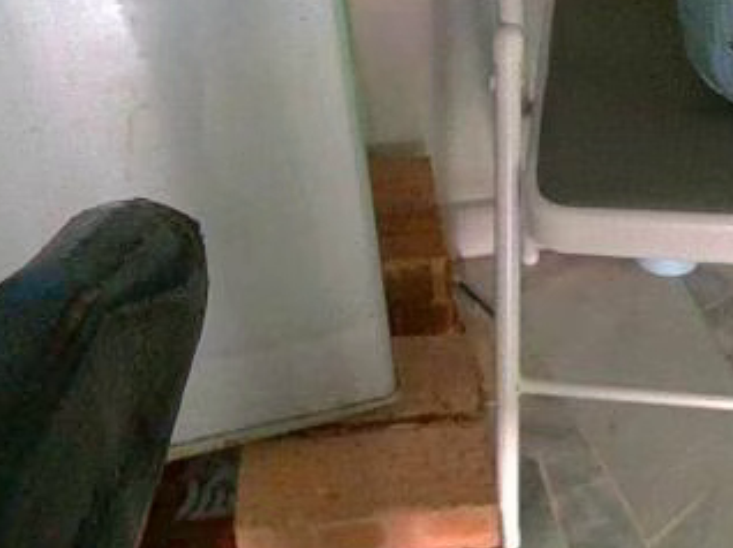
[request] distance camera the point at (609, 49)
(a) 1.33 m (b) 0.79 m (c) 2.25 m (d) 0.47 m
[reply] b
[request] The point at (8, 445) and the point at (146, 56): distance?
(a) 0.14 m (b) 0.49 m (c) 0.26 m
[reply] b
[request] From where the camera stands, is the point at (107, 261) or the point at (667, 505) closer?
(a) the point at (667, 505) (b) the point at (107, 261)
[reply] b
[request] Is the point at (146, 56) nearer than 0.3 m to the camera or not?
(a) No (b) Yes
[reply] a
[request] What distance separates the point at (8, 445) from the camera?
(a) 0.06 m (b) 0.14 m
[reply] a
